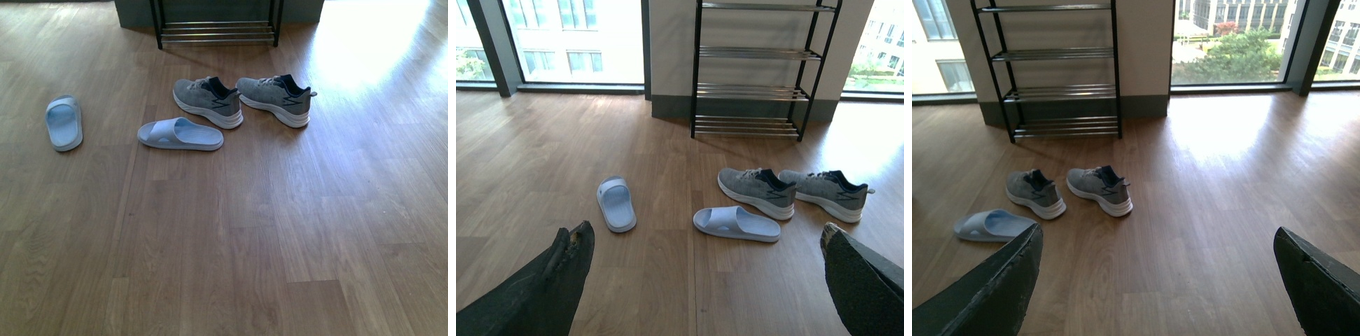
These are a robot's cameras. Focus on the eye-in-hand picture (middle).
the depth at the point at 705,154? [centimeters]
109.7cm
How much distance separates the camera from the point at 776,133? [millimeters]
1277mm
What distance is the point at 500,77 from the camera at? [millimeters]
1684mm
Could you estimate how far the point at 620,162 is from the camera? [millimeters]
1046mm
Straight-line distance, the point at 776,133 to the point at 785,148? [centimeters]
14.7cm
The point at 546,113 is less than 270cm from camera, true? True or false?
True
